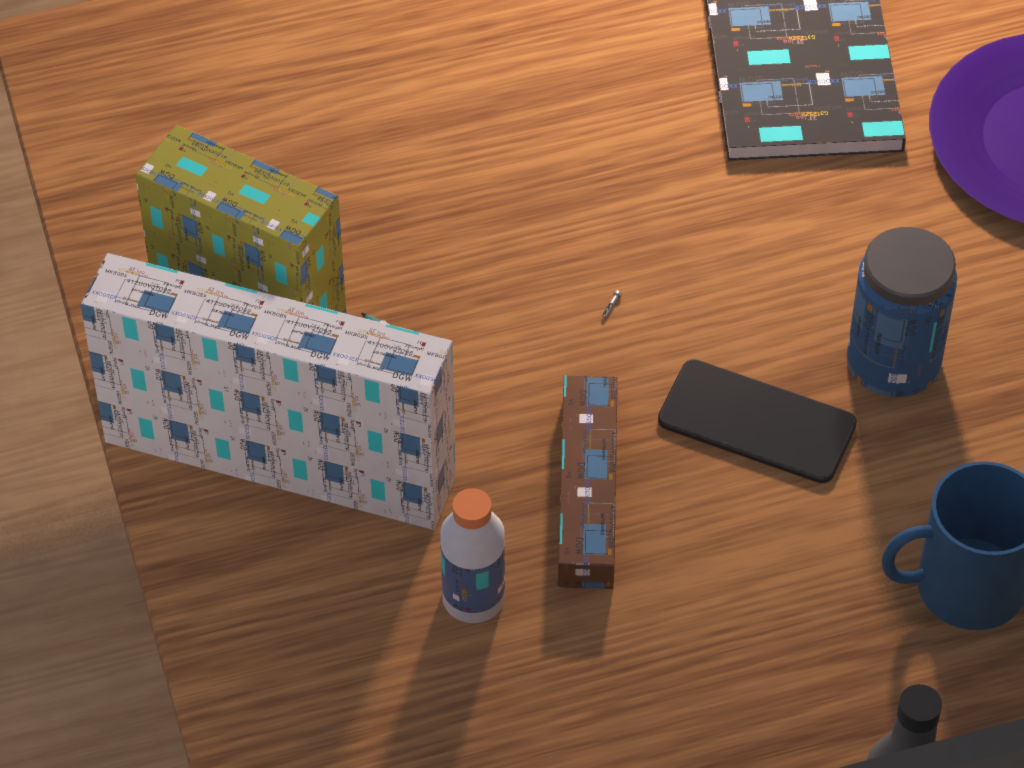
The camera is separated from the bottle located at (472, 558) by 241 centimeters.
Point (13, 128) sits 360 centimeters from the camera.
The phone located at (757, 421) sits 259 centimeters from the camera.
